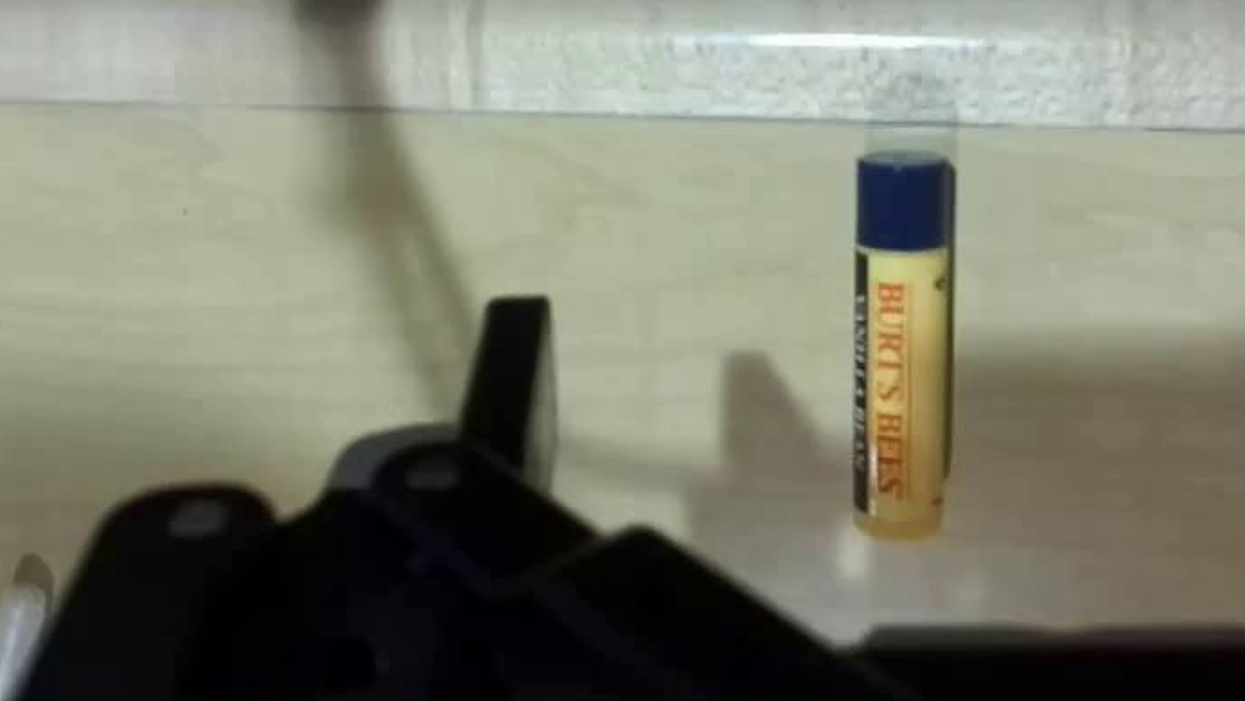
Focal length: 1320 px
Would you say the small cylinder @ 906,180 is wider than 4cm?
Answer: no
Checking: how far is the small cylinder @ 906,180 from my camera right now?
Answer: Around 22.9cm.
